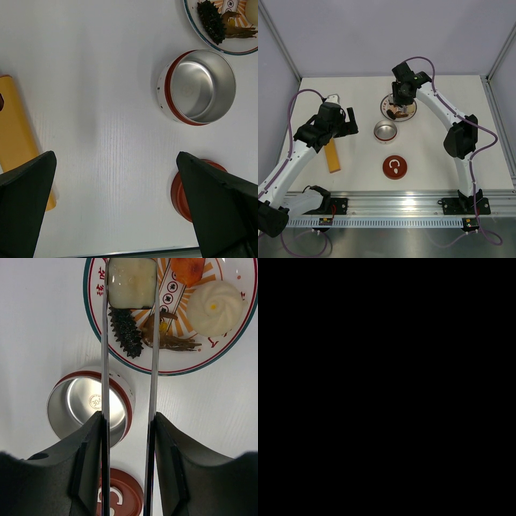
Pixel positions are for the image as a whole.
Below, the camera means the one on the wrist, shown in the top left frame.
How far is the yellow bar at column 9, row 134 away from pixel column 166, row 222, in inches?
distance from the yellow bar at column 9, row 134 to pixel column 166, row 222 is roughly 11.6 inches
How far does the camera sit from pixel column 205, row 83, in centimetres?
The estimated depth of pixel column 205, row 83 from the camera is 37.0 centimetres.
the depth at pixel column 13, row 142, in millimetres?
The range from the camera to pixel column 13, row 142 is 278 millimetres.
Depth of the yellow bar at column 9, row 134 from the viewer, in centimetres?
The yellow bar at column 9, row 134 lies at roughly 27.6 centimetres from the camera.
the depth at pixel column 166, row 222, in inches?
Pixel column 166, row 222 lies at roughly 14.7 inches from the camera.
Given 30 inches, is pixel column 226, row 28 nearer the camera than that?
yes
